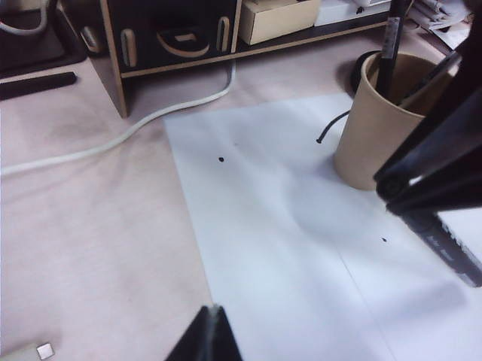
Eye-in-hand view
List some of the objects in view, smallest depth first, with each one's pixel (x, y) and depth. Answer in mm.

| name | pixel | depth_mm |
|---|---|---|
| brown paper cup | [375, 127] | 240 |
| black marker | [394, 27] | 244 |
| white paper sheet | [304, 264] | 245 |
| black marker | [454, 57] | 247 |
| black desk organizer | [127, 40] | 251 |
| black bar | [8, 90] | 299 |
| cardboard box | [260, 20] | 312 |
| black desk organizer | [57, 46] | 350 |
| white cable | [41, 27] | 359 |
| white paper sheet | [459, 32] | 506 |

